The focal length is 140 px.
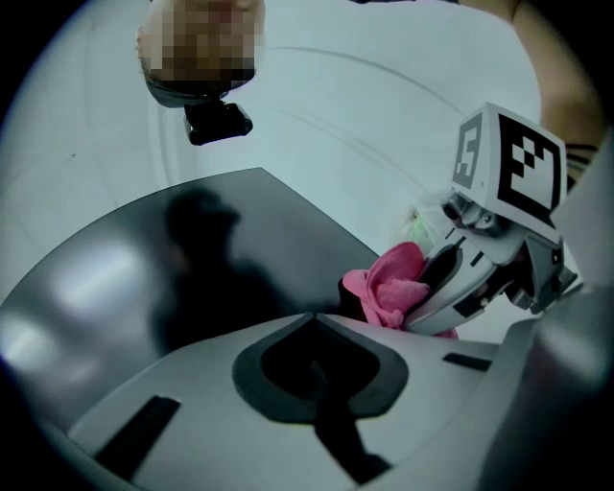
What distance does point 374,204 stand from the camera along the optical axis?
0.53m

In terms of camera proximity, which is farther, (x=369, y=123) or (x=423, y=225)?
(x=369, y=123)

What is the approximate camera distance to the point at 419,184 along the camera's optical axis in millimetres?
394

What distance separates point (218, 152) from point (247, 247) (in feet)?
4.52

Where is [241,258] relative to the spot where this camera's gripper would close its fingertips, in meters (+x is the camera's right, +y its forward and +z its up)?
(-0.079, 0.033, 0.040)

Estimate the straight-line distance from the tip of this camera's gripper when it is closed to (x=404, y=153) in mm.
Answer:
537

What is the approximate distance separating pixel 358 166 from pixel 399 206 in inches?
8.48

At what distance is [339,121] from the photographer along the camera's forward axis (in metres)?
0.44

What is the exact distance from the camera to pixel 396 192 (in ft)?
1.50

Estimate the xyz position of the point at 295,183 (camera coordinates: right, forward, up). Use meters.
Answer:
(-0.075, 0.715, 0.323)

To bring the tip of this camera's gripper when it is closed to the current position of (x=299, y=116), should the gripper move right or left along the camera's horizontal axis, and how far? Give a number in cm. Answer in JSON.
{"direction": "left", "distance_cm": 5.0}

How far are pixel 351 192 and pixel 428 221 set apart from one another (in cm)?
31.9

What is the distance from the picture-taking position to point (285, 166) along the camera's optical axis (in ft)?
2.28

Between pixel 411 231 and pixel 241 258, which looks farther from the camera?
pixel 411 231

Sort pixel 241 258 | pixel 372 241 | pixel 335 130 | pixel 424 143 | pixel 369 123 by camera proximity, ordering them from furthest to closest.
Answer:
1. pixel 372 241
2. pixel 335 130
3. pixel 369 123
4. pixel 424 143
5. pixel 241 258

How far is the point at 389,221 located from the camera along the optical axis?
52.5cm

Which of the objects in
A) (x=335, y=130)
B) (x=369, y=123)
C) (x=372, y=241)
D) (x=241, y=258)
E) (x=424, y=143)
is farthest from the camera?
(x=372, y=241)

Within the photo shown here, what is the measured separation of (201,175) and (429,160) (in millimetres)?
2058

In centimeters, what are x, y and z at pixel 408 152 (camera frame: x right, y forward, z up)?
(31.9, 36.8, 30.2)

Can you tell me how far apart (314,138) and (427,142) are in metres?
0.43

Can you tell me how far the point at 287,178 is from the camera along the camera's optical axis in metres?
0.73

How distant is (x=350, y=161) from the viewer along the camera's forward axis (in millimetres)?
500

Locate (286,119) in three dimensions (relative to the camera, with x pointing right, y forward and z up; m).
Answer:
(-0.108, 0.548, 0.594)

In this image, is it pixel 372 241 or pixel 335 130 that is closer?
pixel 335 130

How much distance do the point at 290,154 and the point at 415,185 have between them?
56.7 centimetres

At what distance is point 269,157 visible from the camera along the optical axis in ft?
2.39
